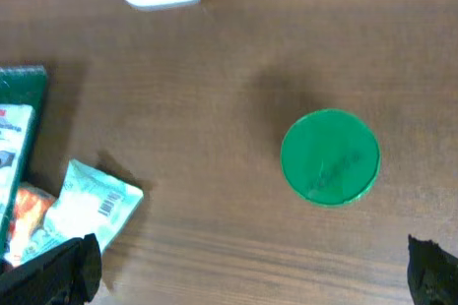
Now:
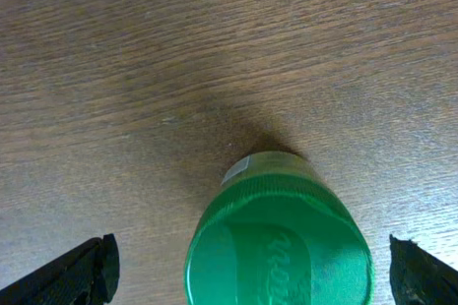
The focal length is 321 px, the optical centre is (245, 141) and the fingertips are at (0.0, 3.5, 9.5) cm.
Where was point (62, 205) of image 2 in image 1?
[196, 134]
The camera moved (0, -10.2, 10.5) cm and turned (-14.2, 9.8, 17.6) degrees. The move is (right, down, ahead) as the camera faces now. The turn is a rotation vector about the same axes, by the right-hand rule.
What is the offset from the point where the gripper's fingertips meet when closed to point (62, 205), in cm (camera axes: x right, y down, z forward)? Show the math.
In image 1: (196, 134)
Lens distortion: small
With the camera's turn undone = (196, 134) rotated by (14.2, -9.8, -17.6) degrees = (123, 77)
Parallax in y = 77 − 205 = -128 px
Pixels from centre = 77 − 141 = -64 px
Depth = (focal length × move down − pixels from centre × move ahead) ÷ parallax = (321 × (-10.2) − (-64) × 10.5) ÷ (-128) = (-3274.2 − (-672)) ÷ (-128) = -2602.2 ÷ (-128) = 20.3 cm
Right of the camera = (x − centre x) × depth ÷ focal length = (62 − 245) × 20.3 ÷ 321 = -11.6 cm
Down from the camera = (y − centre y) × depth ÷ focal length = (205 − 141) × 20.3 ÷ 321 = 4.0 cm
Offset = (right, down, depth) − fingertips = (-11.6, 4.0, 20.3) − (0.0, 3.5, 9.5) = (-11.6, 0.5, 10.8) cm
Between the fingers? no
